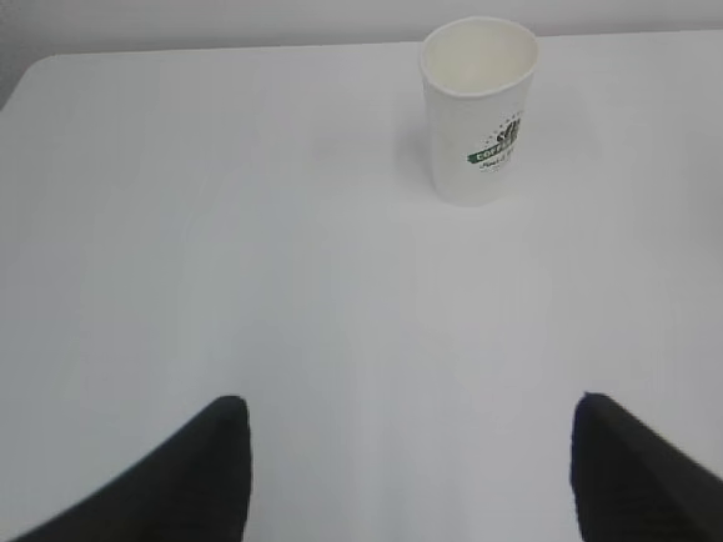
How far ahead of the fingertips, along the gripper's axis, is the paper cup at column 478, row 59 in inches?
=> Approx. 15 inches
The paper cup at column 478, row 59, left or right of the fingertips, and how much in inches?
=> Right: 2 inches
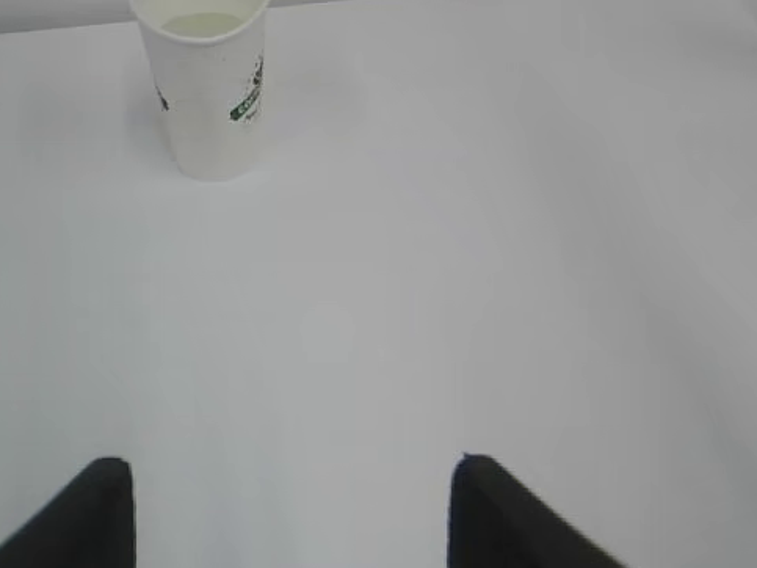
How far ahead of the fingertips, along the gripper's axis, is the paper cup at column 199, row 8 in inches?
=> Approx. 16 inches
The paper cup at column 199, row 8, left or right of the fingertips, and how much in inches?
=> Left: 2 inches
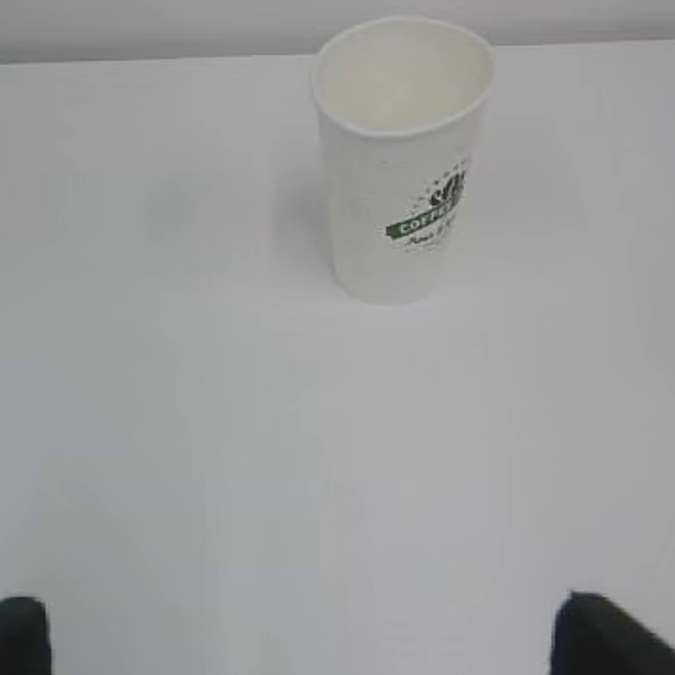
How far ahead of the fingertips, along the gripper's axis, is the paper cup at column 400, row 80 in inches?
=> Approx. 15 inches
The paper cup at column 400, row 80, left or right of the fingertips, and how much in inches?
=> Right: 2 inches
